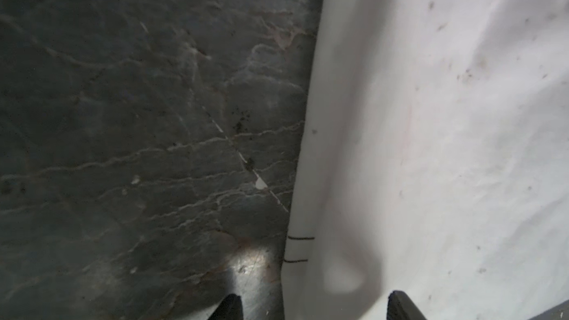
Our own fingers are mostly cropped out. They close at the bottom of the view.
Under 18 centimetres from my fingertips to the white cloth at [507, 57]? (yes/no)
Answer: Yes.
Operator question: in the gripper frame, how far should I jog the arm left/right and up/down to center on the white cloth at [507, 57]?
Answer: 6.8 centimetres right, 7.5 centimetres up.
